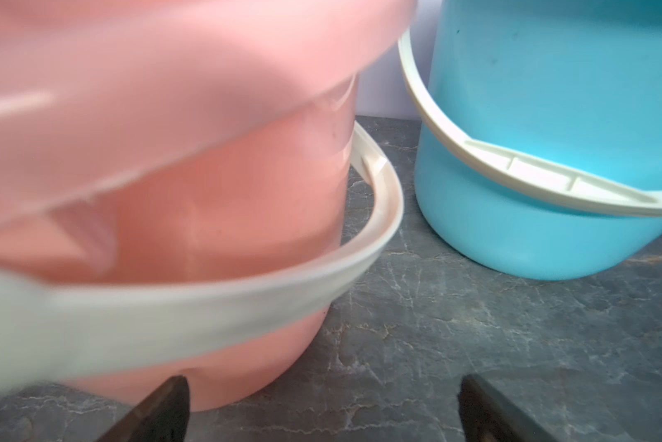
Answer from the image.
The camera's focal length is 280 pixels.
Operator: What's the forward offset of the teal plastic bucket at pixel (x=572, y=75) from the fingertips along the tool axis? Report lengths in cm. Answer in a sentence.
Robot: The forward offset of the teal plastic bucket at pixel (x=572, y=75) from the gripper's fingertips along the gripper's axis is 6.6 centimeters.
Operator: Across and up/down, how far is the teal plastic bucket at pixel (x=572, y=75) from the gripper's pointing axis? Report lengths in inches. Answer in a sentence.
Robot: Aligning the claw with the teal plastic bucket at pixel (x=572, y=75) in the gripper's frame takes 4.1 inches right and 3.6 inches up.
